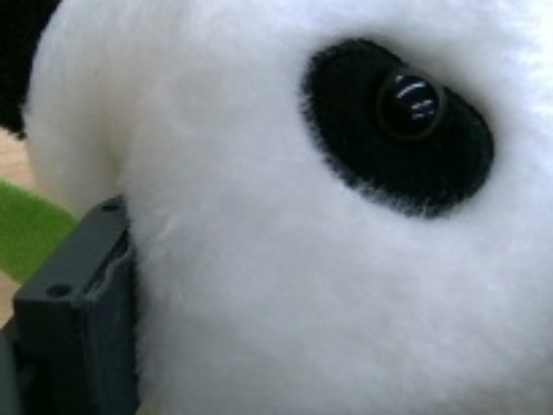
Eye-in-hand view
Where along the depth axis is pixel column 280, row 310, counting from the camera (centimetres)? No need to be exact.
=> 7
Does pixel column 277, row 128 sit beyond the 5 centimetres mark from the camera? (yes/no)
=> yes
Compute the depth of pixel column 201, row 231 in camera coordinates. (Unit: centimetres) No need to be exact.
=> 8
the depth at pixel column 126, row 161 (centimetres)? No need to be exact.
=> 9
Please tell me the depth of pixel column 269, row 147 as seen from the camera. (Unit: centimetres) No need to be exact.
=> 7
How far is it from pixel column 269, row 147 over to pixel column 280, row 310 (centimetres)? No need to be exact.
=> 2
